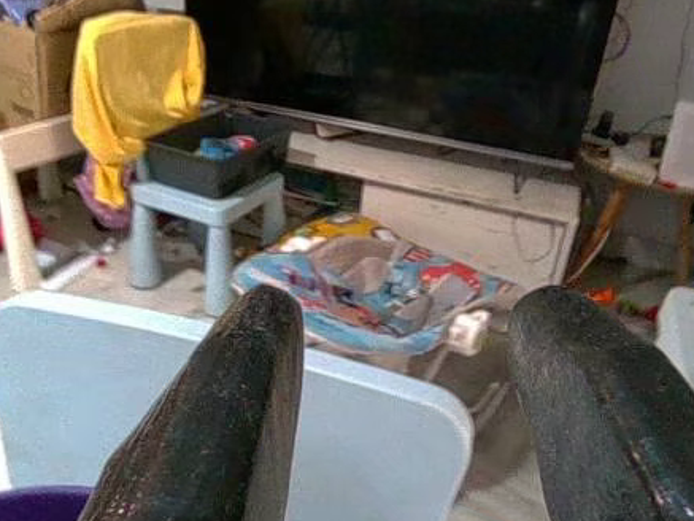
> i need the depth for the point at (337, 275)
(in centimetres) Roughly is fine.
130cm
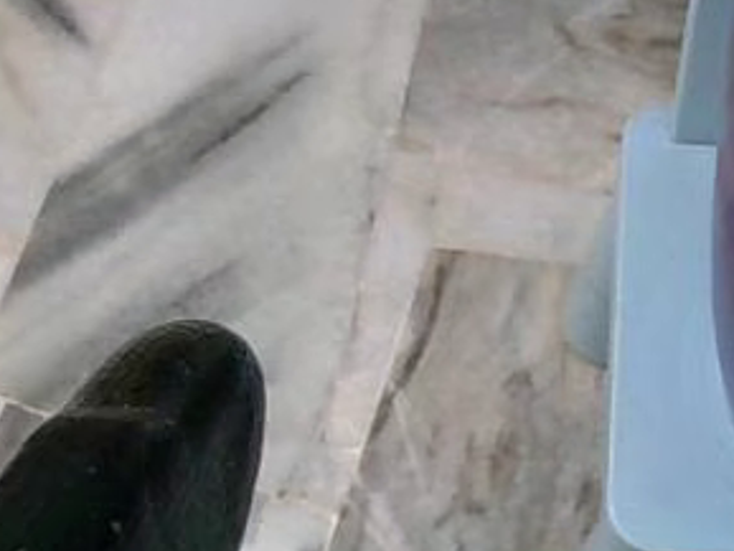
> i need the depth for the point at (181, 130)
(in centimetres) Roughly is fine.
105cm
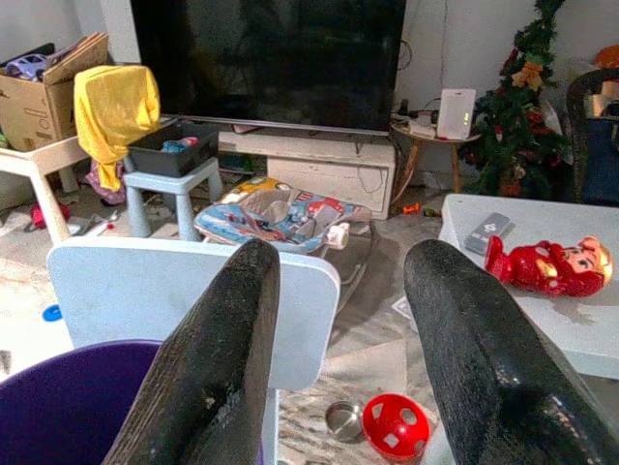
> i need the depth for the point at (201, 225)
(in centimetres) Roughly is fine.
106cm
